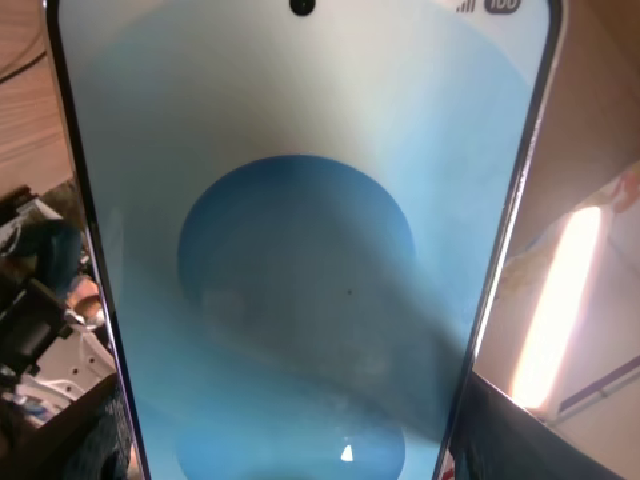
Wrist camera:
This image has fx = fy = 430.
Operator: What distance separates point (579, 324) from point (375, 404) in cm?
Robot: 306.0
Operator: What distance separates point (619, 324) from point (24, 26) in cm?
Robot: 309.1
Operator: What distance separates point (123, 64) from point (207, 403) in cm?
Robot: 6.6
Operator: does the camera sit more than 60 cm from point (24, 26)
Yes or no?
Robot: no
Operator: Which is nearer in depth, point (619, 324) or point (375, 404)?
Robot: point (375, 404)
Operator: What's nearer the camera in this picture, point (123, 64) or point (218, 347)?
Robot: point (123, 64)
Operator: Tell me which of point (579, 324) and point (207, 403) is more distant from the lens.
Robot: point (579, 324)
